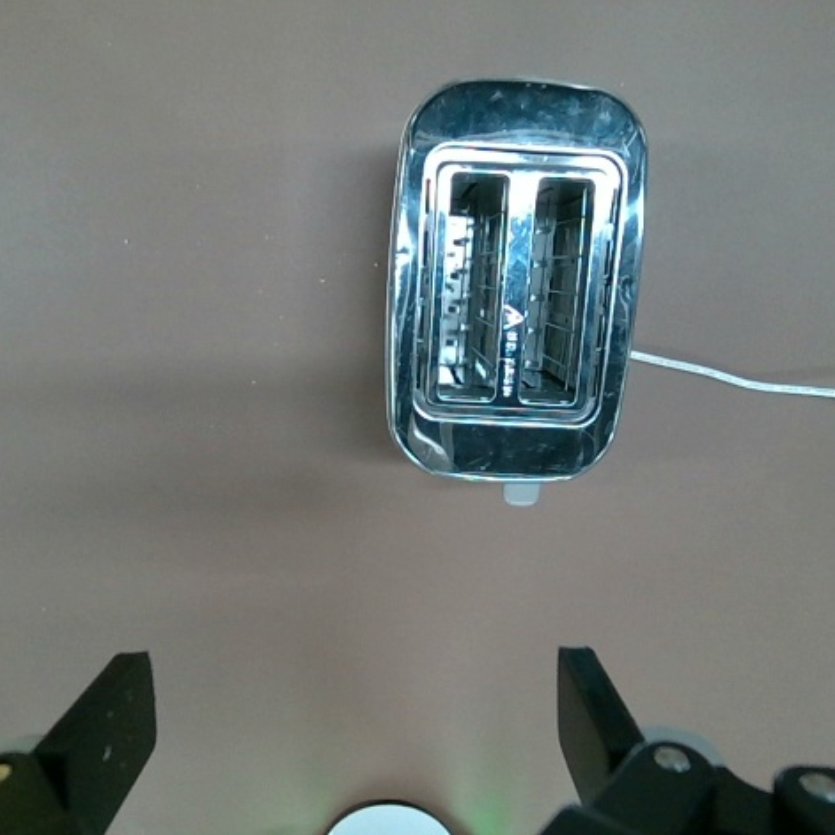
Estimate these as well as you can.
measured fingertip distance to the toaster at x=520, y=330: 30 cm
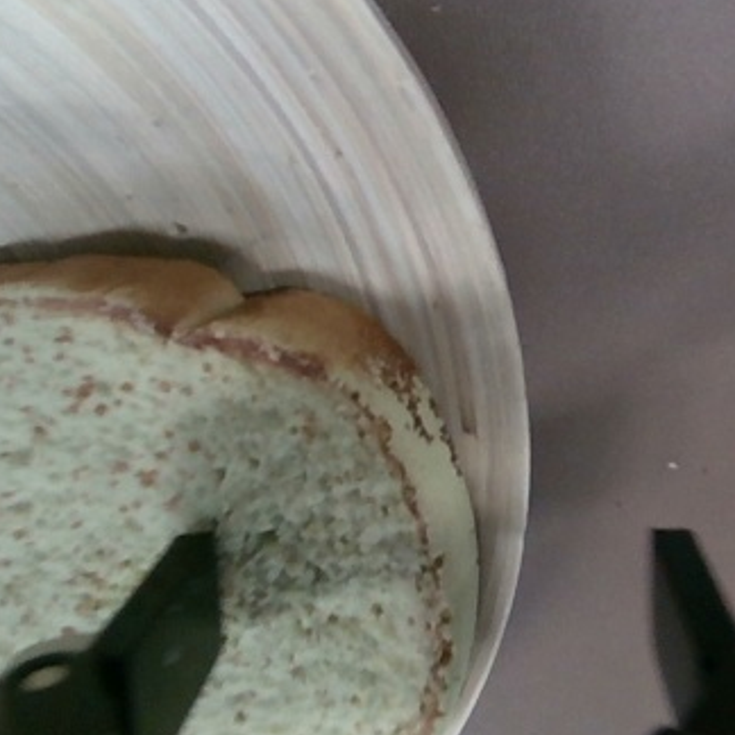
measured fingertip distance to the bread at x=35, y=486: 7 cm
